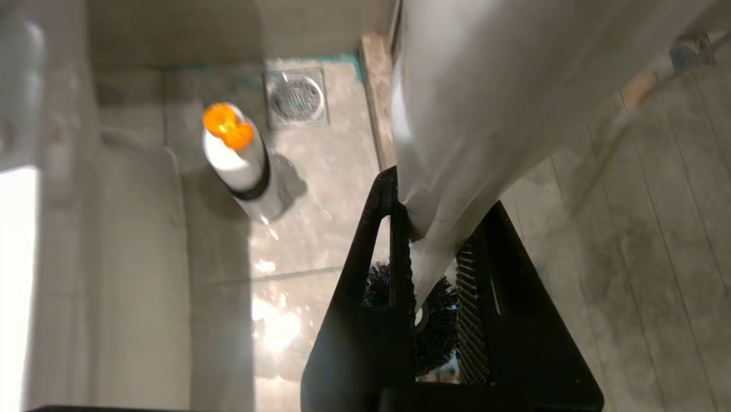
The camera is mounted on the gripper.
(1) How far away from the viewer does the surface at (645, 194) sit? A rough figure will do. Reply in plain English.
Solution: The estimated depth of the surface at (645, 194) from the camera is 0.70 m.
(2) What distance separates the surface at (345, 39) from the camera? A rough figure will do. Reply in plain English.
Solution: The surface at (345, 39) has a depth from the camera of 0.68 m.
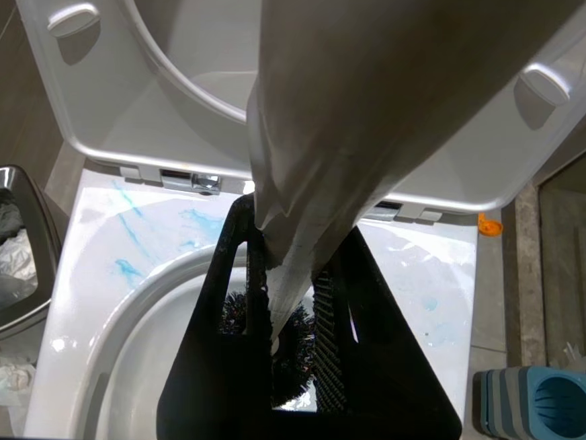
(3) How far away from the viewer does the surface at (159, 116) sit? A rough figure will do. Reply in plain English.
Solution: The estimated depth of the surface at (159, 116) from the camera is 0.34 m.
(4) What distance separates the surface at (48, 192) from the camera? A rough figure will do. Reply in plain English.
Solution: The surface at (48, 192) has a depth from the camera of 0.84 m.
